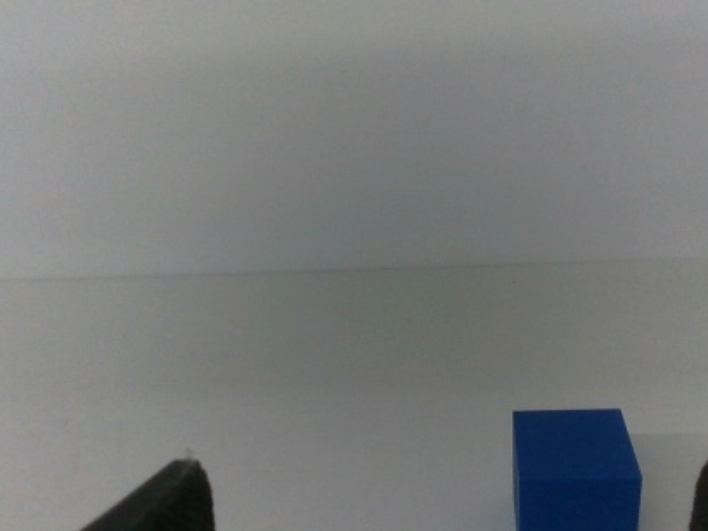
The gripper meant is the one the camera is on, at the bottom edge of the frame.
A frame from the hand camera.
Where along the depth axis is the blue cube located at (x=575, y=488), counting from the camera? Answer in centimetres. Roughly is fine. Leave out the unit.
32

Is the blue cube located at (x=575, y=488) further left than the gripper is? (Y/N)
N

